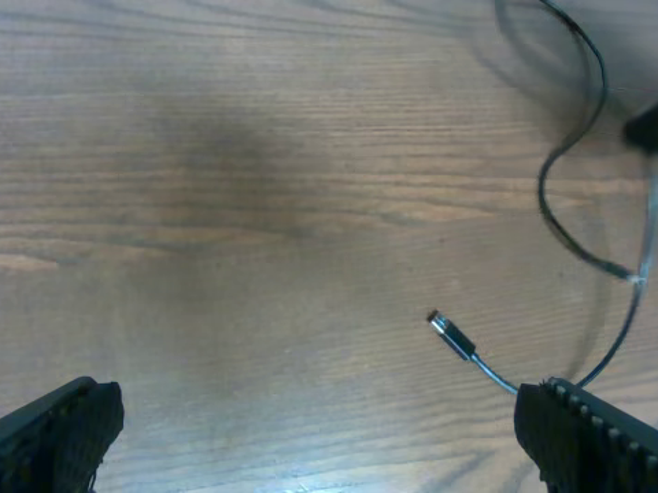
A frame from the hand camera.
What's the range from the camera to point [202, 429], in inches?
11.5 inches or so.
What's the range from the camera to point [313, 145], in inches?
14.7 inches or so.
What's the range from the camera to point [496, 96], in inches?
16.9 inches or so.
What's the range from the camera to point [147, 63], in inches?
14.4 inches or so.
